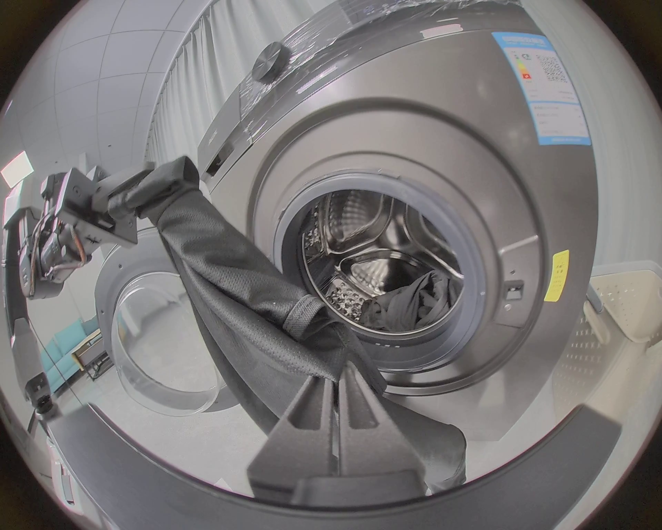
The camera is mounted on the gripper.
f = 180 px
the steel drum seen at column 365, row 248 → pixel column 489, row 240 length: 41.8 cm
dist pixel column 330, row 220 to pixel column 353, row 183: 40.2 cm
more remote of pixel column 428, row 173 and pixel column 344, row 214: pixel column 344, row 214
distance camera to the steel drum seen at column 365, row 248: 55.4 cm
